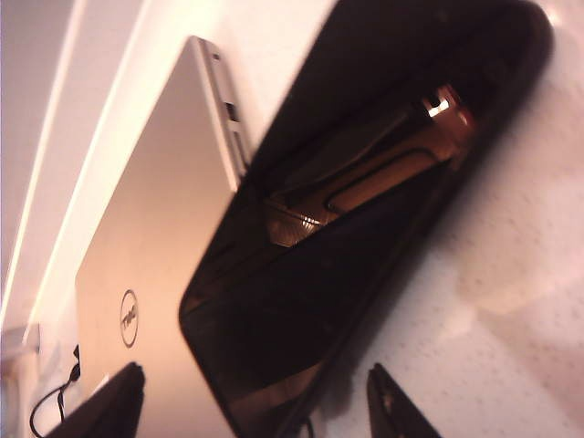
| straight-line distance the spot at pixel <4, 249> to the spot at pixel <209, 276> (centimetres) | 64 |
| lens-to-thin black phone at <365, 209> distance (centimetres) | 14 |
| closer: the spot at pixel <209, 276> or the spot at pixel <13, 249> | spot at pixel <209, 276> |
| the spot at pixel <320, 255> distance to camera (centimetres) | 15 |
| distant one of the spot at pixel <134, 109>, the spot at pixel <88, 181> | spot at pixel <88, 181> |
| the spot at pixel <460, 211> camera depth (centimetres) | 13 |
